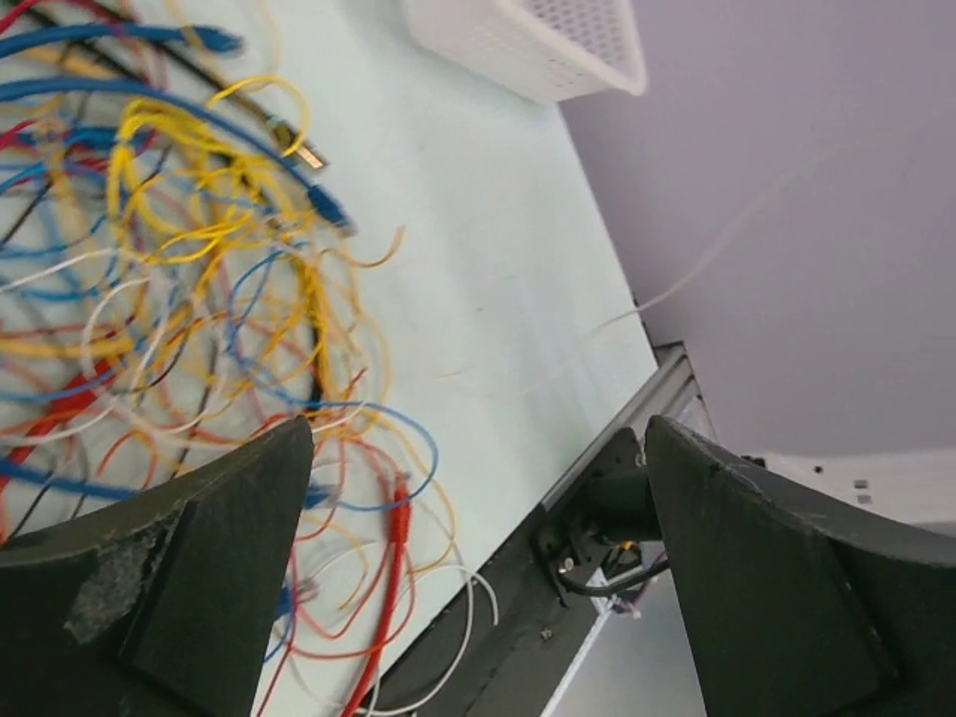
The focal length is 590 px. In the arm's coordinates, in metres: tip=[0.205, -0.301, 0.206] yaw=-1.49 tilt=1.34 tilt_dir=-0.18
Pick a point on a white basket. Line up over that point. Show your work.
White basket: at (553, 51)
Going straight down, the gripper lands at: (177, 495)
Offset right in the image ≈ 0.189 m
Offset up in the image ≈ 0.352 m
Image right, in the arm's axes = (cos(yaw), sin(yaw)) = (cos(-1.49), sin(-1.49)) = (0.081, -0.997)
Image up, in the arm's axes = (-sin(yaw), cos(yaw)) = (0.997, 0.081)
Move = offset right × image right + offset up × image up = 0.189 × (0.081, -0.997) + 0.352 × (0.997, 0.081) = (0.366, -0.160) m
Goal = tip + move = (0.205, -0.301) + (0.366, -0.160) = (0.571, -0.461) m
Length of the move = √(0.366² + (-0.160)²) = 0.399 m
Already lined up (within 0.02 m)? 0.399 ≥ 0.02, so no
